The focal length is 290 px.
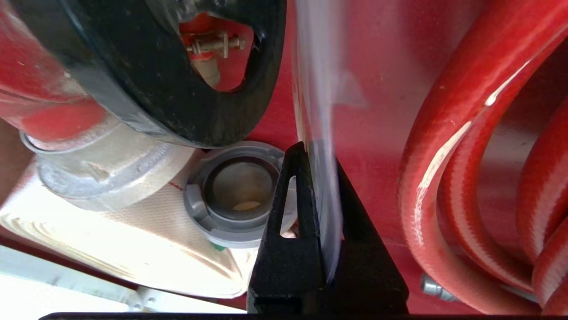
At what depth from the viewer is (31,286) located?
0.954ft

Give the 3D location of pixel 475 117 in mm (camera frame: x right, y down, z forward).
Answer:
(67, -16, 104)

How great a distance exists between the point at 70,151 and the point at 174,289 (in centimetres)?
33.6

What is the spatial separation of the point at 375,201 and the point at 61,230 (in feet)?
1.04

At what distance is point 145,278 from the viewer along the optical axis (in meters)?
0.39

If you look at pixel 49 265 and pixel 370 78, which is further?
pixel 49 265

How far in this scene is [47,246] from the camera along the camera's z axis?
11.42 inches

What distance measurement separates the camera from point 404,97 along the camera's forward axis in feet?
0.72

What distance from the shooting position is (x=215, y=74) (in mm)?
204

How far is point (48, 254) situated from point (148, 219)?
16.3 cm

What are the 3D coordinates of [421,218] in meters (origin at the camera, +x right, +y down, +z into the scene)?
(0.068, 0.029, 0.147)

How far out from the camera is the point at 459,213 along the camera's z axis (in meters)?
0.16

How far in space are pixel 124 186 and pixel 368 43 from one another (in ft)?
0.56

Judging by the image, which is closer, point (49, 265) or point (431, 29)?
point (431, 29)

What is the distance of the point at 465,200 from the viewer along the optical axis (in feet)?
0.49

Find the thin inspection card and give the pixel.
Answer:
(317, 89)

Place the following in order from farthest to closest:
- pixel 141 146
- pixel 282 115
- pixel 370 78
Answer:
pixel 282 115, pixel 370 78, pixel 141 146

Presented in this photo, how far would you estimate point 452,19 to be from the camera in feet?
0.55
